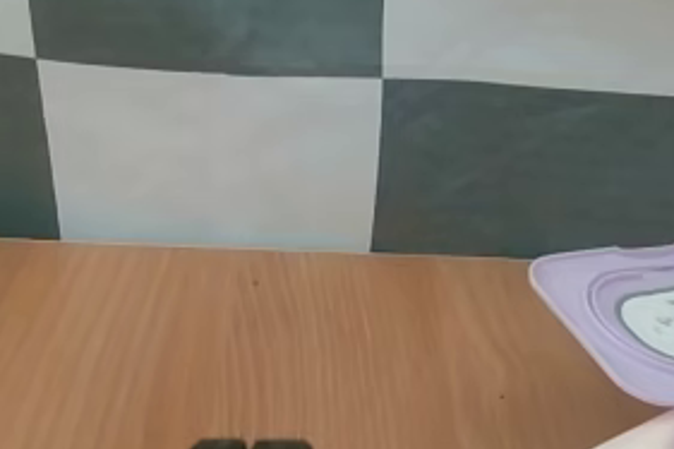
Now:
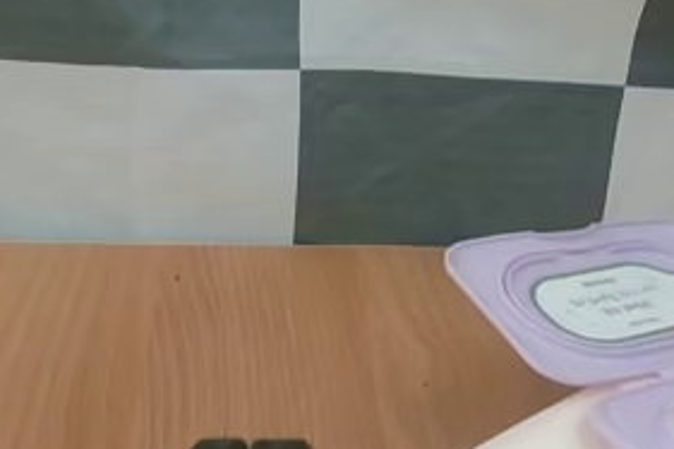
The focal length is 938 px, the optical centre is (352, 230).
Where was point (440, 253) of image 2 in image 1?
[522, 266]
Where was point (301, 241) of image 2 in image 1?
[378, 249]
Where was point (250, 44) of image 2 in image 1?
[334, 52]
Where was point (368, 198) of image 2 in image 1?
[447, 208]
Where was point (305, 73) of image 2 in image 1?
[387, 82]
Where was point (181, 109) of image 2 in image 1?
[263, 116]
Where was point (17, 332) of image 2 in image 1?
[100, 332]
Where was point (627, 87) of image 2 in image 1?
out of view
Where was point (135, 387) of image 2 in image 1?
[214, 391]
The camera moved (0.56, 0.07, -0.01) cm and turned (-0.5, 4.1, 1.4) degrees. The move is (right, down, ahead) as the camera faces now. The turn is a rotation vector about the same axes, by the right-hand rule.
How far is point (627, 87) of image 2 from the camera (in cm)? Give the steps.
Same point in image 1: out of view, so can't triangulate
Depth by eye: about 44.3 cm
